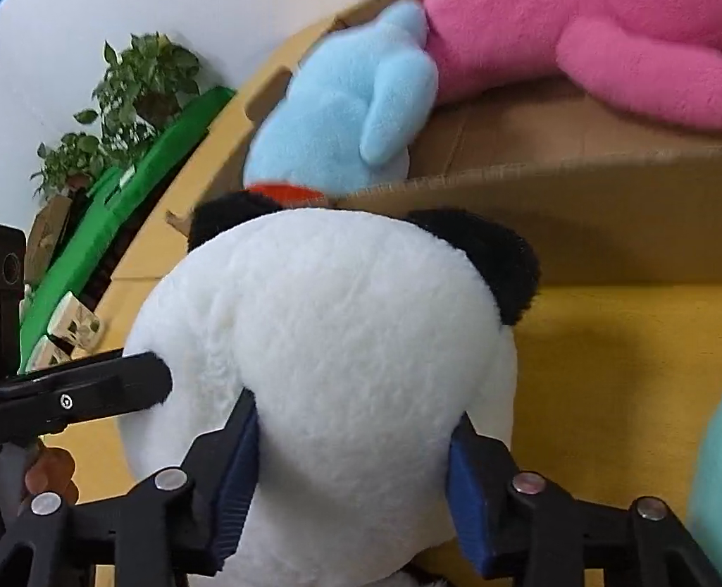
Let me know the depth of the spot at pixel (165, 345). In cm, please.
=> 11.9 centimetres
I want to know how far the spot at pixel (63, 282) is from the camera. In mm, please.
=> 973 millimetres
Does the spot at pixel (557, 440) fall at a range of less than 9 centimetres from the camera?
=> No
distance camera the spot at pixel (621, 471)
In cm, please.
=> 13.7 centimetres
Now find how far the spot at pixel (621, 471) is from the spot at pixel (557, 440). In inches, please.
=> 1.3 inches
